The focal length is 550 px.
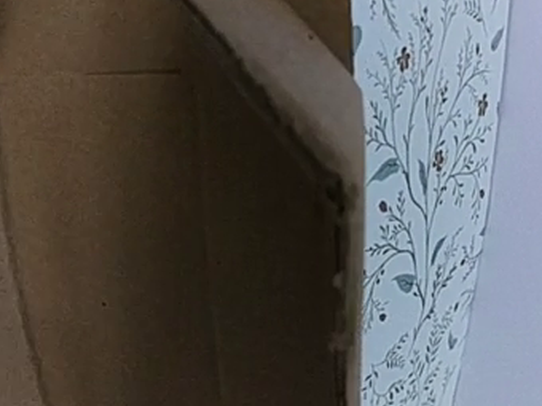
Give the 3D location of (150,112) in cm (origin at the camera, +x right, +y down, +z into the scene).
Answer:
(-3.1, -2.3, 13.5)

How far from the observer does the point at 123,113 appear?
13.8 cm

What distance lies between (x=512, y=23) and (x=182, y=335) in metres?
0.394

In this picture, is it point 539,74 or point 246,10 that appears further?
point 539,74

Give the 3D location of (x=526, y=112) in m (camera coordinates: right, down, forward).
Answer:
(0.214, -0.076, 0.417)

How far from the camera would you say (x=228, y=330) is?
143 mm

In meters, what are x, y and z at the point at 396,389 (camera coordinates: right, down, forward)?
(0.098, 0.152, 0.414)

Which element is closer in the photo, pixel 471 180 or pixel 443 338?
pixel 471 180

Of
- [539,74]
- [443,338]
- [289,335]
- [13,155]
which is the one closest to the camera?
[289,335]

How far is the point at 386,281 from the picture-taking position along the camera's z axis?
36.2 cm

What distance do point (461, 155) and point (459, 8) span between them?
0.372 feet

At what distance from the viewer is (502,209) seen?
0.448 meters

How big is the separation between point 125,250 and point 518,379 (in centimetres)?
44.2

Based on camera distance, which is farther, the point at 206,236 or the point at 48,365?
the point at 48,365

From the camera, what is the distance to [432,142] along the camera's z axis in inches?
14.27

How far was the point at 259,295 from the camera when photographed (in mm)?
136

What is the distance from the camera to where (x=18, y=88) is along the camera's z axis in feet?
0.494

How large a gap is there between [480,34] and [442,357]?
0.939 feet

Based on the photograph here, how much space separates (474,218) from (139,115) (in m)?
0.369

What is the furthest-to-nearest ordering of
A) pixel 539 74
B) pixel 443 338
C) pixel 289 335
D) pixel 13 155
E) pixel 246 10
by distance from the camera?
pixel 443 338 → pixel 539 74 → pixel 13 155 → pixel 289 335 → pixel 246 10

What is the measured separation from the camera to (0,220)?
0.166 metres

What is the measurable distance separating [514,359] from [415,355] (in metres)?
0.118

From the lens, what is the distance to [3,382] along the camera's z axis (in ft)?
0.581
